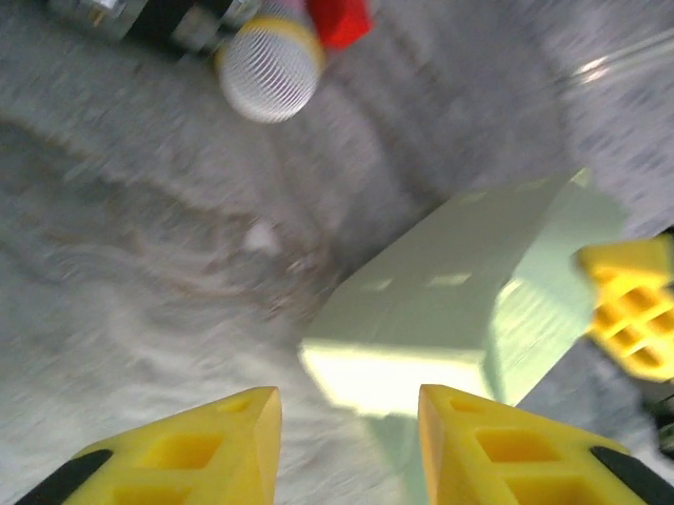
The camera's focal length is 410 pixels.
What is the true 3D distance from point x=250, y=238 to the paper box at x=442, y=305?

107 mm

What's the distance from my viewpoint to point x=250, y=238?

223 mm

Please compute the straight-line distance between point x=203, y=276 and point x=516, y=285.

142 mm

Of point x=477, y=354 and point x=407, y=327, is the latter farther from the camera? Answer yes or no.

yes

Where along the depth axis is point x=375, y=332, counting from the camera?

193 mm

From the camera, how far is the paper box at x=442, y=305?

184 mm

Estimate the distance from the camera to point x=516, y=285.

169 mm

What's the distance to point x=203, y=276 from the camera position?

201 mm

